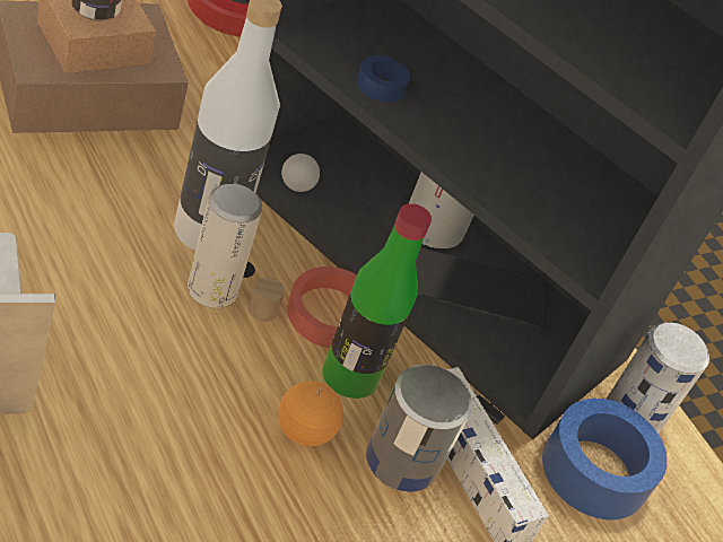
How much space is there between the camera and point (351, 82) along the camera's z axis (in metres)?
1.300

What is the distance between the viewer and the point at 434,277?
4.588 feet

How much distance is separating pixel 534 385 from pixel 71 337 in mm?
477

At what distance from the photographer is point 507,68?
53.85 inches

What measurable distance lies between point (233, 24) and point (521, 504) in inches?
29.86

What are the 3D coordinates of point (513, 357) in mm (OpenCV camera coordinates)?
(162, 92, 1358)

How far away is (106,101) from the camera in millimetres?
1422

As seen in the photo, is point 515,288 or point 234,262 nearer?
point 234,262

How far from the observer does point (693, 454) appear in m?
1.350

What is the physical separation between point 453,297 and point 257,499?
343 mm

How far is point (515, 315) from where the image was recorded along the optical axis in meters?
1.390

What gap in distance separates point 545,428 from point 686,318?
4.841 ft

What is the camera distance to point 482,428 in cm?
123.5

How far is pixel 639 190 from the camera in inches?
51.33

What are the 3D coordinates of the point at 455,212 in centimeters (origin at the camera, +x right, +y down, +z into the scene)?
(10.3, -6.4, 139.7)

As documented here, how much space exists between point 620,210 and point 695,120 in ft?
0.685

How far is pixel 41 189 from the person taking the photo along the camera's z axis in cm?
136.7

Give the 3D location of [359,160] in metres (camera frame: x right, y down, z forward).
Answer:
(-0.002, -0.131, 1.514)

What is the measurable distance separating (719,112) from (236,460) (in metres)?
0.534
